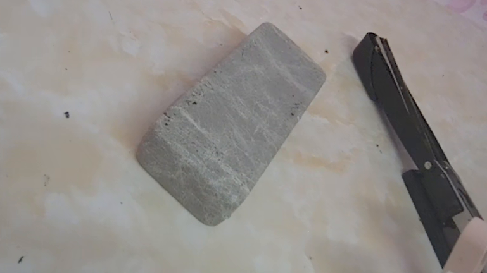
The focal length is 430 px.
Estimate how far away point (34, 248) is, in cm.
20.7
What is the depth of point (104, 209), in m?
0.23
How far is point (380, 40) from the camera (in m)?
0.41
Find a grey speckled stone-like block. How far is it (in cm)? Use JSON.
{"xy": [208, 149], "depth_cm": 24.0}
